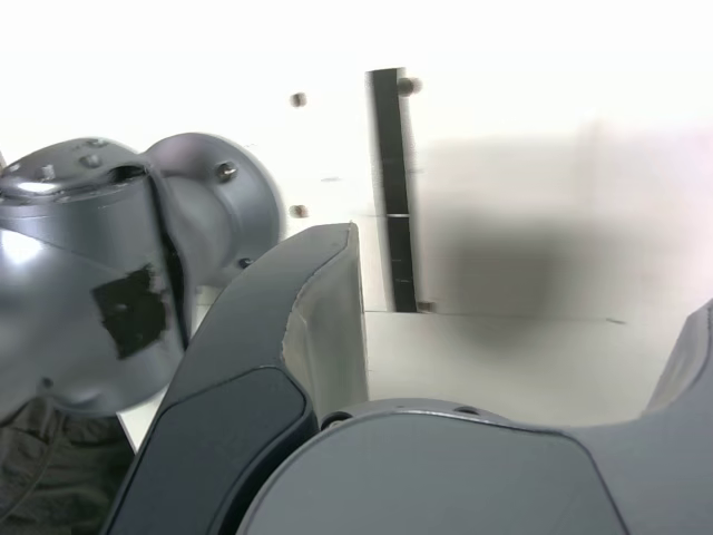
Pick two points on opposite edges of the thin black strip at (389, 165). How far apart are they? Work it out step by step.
Real size ≈ 14.8 cm
Edges: (382, 70), (401, 312)
Size in pixels = √((401 − 382)² + (312 − 70)²) = 243 px
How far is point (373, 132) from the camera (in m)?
0.243
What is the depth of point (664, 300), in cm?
24.7
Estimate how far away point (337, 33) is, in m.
0.225
